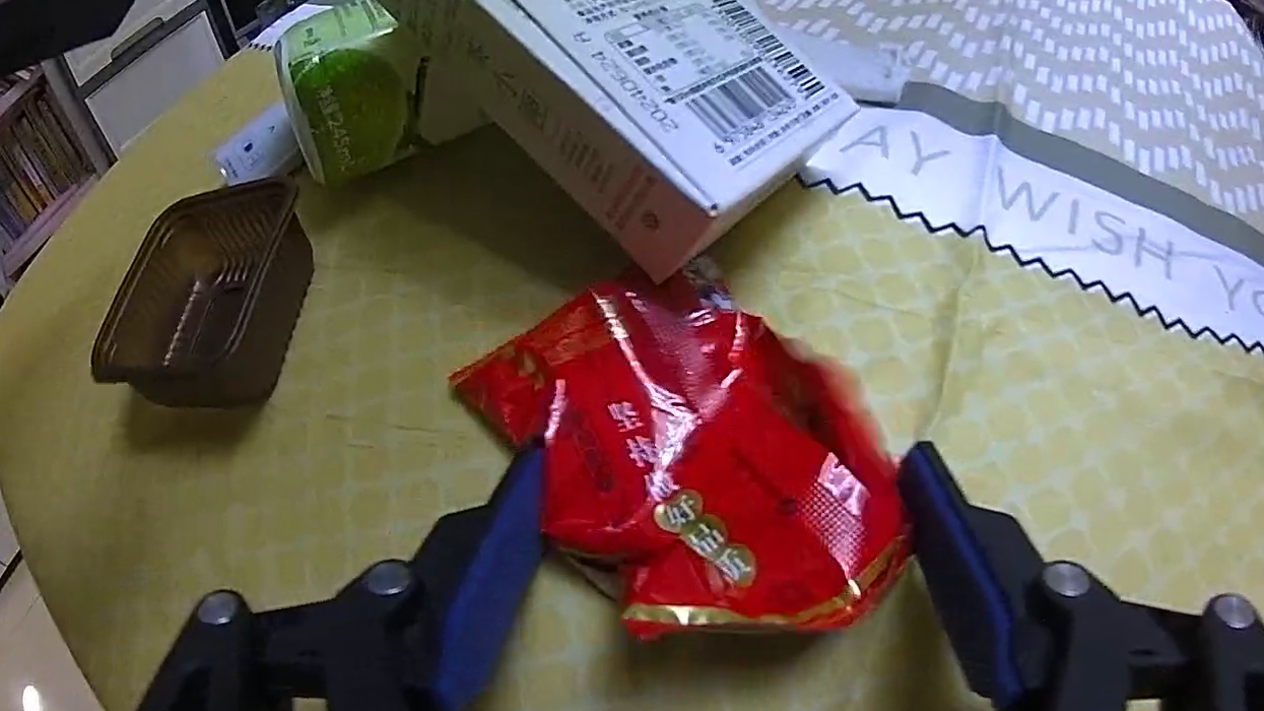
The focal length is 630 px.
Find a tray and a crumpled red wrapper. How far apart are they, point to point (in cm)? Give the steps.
Tray: pixel (209, 297), depth ≈ 15.3 cm
Crumpled red wrapper: pixel (702, 449), depth ≈ 10.9 cm
Gap across the image ≈ 16.7 cm
Depth gap = 15.3 − 10.9 = 4.4 cm
Distance = √(gap across the image² + depth gap²) = √(16.7² + 4.4²) = 17.3 cm
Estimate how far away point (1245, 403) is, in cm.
13.0
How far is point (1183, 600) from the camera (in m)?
0.101
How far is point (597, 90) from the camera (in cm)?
12.2
